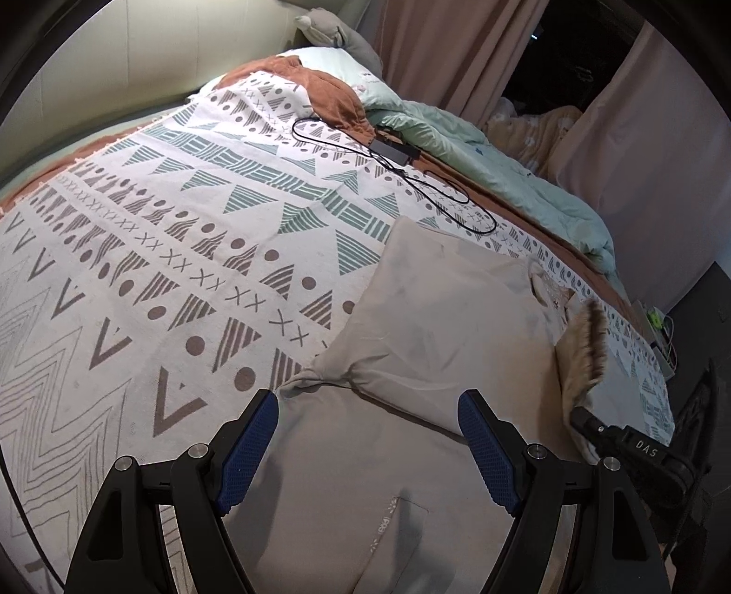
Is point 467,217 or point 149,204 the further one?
point 467,217

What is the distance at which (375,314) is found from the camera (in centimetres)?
24.6

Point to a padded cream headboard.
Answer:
(131,53)

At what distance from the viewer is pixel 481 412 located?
91 mm

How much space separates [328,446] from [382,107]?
894 millimetres

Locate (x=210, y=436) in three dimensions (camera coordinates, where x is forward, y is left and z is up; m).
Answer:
(0.142, 0.096, -0.084)

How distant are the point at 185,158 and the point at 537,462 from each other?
20.51 inches

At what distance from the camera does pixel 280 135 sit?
50.2 centimetres

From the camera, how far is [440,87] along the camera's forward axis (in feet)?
3.51

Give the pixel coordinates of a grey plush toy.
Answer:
[333,32]

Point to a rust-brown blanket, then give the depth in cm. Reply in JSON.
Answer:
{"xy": [327, 93], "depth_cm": 59.7}

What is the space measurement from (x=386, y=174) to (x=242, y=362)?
0.44m

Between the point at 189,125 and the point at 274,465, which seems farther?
the point at 189,125

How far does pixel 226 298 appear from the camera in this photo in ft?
0.70

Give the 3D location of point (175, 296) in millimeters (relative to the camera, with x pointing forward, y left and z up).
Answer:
(195, 153, 3)

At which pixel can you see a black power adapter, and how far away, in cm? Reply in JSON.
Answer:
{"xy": [395, 148], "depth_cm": 63.1}

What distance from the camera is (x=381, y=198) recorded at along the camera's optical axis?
0.45 m

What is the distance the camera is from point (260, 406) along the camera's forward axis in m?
0.09

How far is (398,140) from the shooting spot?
70.7 cm

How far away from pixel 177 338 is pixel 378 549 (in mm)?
196

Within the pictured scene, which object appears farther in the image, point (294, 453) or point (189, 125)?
point (189, 125)

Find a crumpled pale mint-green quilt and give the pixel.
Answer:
[503, 169]

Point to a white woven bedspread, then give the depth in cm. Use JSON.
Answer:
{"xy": [146, 252], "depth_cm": 21.1}
